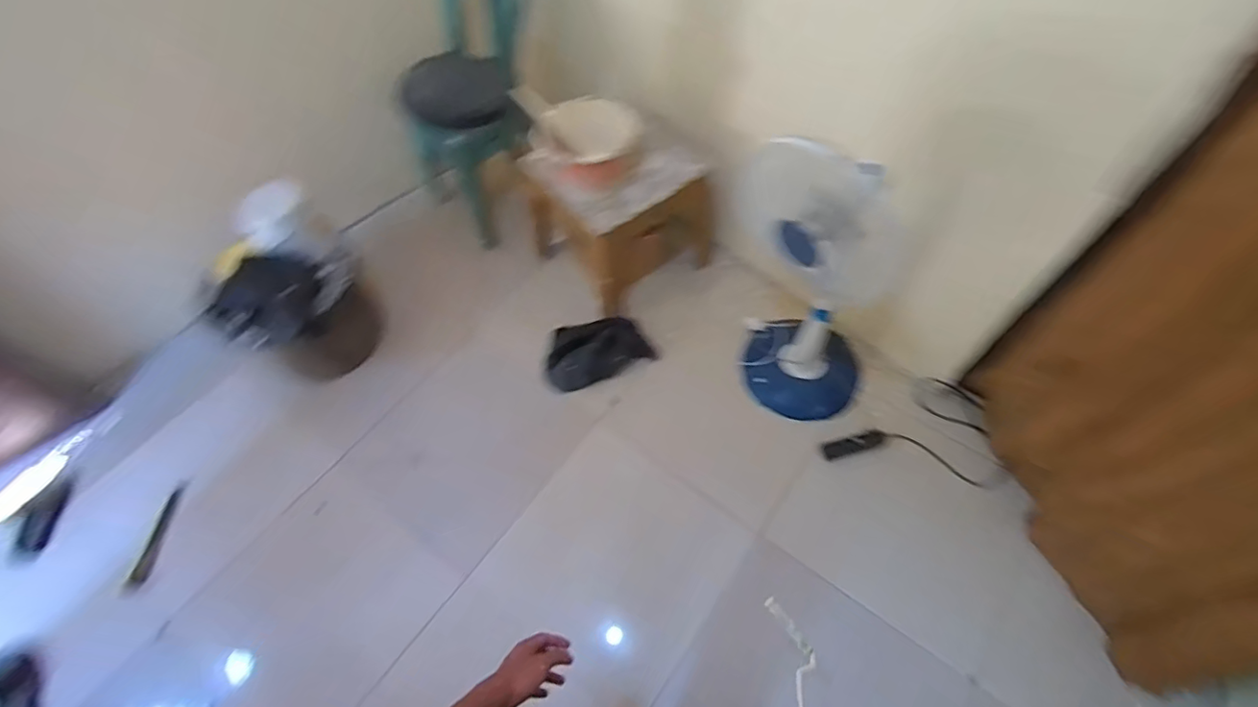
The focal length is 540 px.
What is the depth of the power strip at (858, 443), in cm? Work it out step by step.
Edges: (821, 454), (888, 435)
Actual size ≈ 21.9 cm
Apparent size = √((888 − 821)² + (454 − 435)²) = 70 px
Distance from the camera = focal length × actual size ÷ apparent size = 540 × 21.9 ÷ 70 = 168.9 cm
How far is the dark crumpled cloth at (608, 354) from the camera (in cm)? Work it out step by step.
Edges: (545, 377), (646, 337)
Actual size ≈ 38.4 cm
Apparent size = √((646 − 545)² + (377 − 337)²) = 109 px
Distance from the camera = focal length × actual size ÷ apparent size = 540 × 38.4 ÷ 109 = 190.2 cm
